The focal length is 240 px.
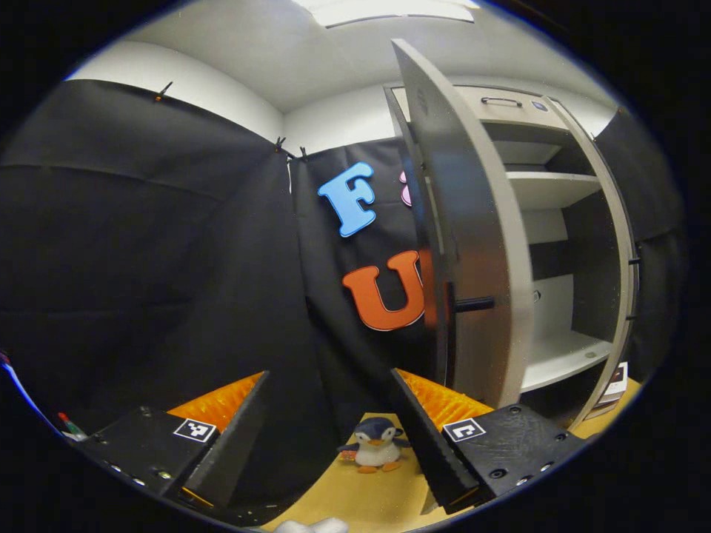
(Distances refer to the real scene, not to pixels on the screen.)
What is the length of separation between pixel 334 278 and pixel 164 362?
739 millimetres

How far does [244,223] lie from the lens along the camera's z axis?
73.1 centimetres

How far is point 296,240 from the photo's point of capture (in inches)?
39.61

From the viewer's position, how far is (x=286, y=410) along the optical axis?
0.743 m

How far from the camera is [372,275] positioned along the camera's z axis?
3.153 ft

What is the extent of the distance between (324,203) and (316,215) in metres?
0.081

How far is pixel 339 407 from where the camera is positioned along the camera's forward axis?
0.960 meters

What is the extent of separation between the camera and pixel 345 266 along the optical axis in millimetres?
1005

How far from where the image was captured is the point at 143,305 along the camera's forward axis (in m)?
0.382

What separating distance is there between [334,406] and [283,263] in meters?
0.809

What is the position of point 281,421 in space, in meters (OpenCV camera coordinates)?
(-0.270, 0.686, 0.700)

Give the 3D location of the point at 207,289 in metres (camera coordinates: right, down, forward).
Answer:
(-0.419, 0.075, 0.574)

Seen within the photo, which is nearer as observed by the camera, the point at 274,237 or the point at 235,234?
the point at 235,234

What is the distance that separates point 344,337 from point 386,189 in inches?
29.21

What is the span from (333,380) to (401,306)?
503 millimetres

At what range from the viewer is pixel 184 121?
45.9cm

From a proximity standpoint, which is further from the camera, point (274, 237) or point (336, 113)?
point (336, 113)

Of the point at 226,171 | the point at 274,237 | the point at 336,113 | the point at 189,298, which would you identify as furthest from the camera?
the point at 336,113

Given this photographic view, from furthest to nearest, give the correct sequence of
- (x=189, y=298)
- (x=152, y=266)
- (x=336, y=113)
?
1. (x=336, y=113)
2. (x=189, y=298)
3. (x=152, y=266)

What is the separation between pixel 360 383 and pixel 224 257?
83.2cm

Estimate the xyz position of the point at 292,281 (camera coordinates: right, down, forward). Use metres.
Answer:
(-0.260, 0.071, 0.946)

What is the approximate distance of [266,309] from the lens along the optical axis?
0.784 metres
